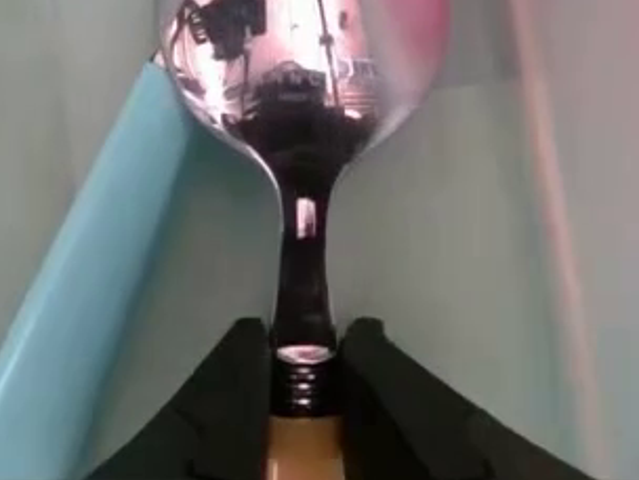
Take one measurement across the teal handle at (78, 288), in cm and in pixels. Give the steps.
Actual size ≈ 1.5 cm
Endpoints: (40, 270), (129, 313)
Apparent size = √((129 − 40)² + (313 − 270)²) = 99 px
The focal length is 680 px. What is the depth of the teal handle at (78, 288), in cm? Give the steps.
Depth = focal length × actual size / apparent size = 680 × 1.5 / 99 = 10.3 cm
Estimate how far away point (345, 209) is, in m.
0.10
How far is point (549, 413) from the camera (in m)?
0.11
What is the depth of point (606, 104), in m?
0.10
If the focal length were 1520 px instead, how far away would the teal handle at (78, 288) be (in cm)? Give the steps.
Depth = focal length × actual size / apparent size = 1520 × 1.5 / 99 = 23.0 cm
